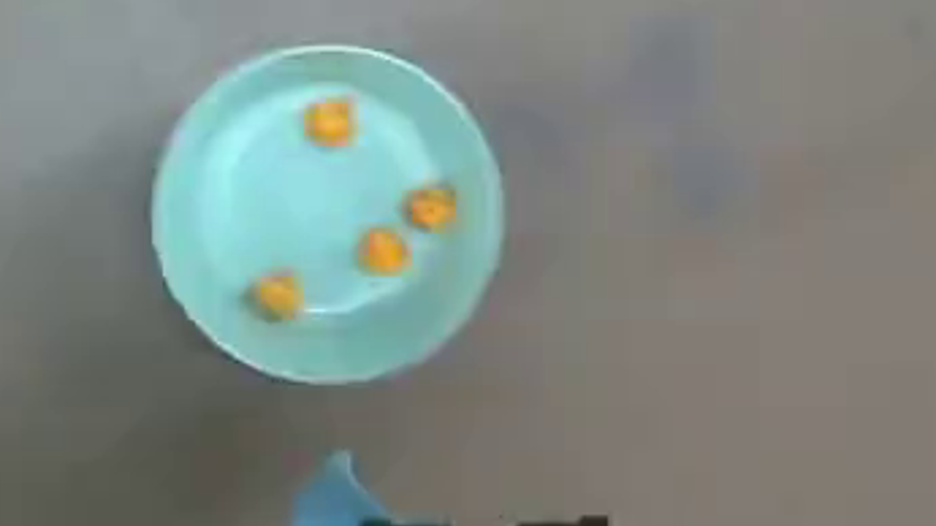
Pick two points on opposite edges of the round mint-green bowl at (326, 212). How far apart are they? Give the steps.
Actual size ~ 12.3 cm
Edge pixels: (150, 214), (503, 214)
Size in the image = 503 - 150 = 353 px
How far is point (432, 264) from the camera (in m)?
0.42
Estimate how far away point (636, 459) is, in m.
0.47
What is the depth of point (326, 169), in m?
0.41
